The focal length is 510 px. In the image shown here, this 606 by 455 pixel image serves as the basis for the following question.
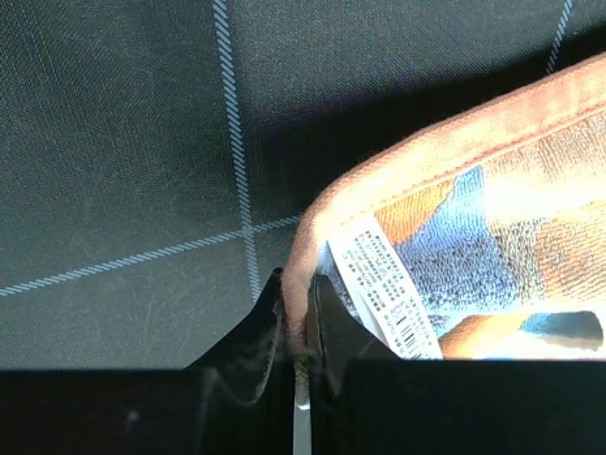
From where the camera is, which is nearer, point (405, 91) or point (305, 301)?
point (305, 301)

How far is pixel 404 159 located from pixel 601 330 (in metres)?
0.124

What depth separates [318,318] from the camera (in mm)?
106

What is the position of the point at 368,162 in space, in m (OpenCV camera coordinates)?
(0.017, -0.017, 0.136)

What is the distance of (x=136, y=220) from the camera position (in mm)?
147

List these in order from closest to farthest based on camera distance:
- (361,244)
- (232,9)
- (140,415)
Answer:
1. (140,415)
2. (232,9)
3. (361,244)

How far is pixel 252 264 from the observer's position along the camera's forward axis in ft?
0.565

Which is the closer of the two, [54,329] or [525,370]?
[525,370]

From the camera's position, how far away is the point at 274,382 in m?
0.073

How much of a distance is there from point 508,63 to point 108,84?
11.6 cm

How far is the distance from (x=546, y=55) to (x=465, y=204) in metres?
0.057

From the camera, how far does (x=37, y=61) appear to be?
11.2cm

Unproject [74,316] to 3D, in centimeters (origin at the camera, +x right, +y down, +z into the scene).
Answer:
(-7.1, 2.8, 16.1)

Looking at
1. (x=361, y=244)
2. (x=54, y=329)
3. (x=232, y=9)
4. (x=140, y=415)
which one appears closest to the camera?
(x=140, y=415)

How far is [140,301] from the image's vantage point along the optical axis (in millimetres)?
166

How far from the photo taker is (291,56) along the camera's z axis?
13.1 cm

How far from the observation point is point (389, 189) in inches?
5.42

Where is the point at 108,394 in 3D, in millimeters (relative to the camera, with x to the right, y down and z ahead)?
(-13, 11, 34)

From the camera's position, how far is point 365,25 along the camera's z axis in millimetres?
132

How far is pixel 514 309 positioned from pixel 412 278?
3.6 cm

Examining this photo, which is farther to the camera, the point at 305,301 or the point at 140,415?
the point at 305,301

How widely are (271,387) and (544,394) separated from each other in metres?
0.043

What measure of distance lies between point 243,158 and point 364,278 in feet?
0.157
